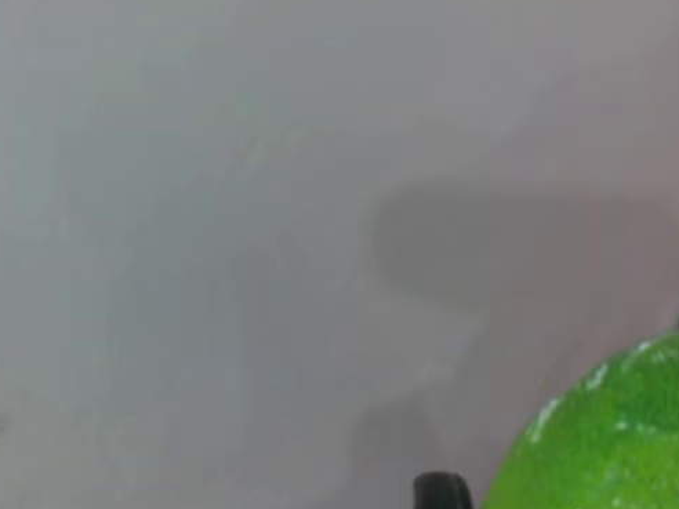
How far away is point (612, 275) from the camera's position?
9.91 inches

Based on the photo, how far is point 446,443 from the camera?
0.248m

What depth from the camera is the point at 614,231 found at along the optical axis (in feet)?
0.830

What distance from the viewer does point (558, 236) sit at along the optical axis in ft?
0.830

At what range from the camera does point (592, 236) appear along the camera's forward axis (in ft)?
0.830

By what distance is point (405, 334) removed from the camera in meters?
0.247

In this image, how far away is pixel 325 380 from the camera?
0.799ft

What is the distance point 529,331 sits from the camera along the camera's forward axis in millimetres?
250

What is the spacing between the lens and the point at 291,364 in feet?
0.794
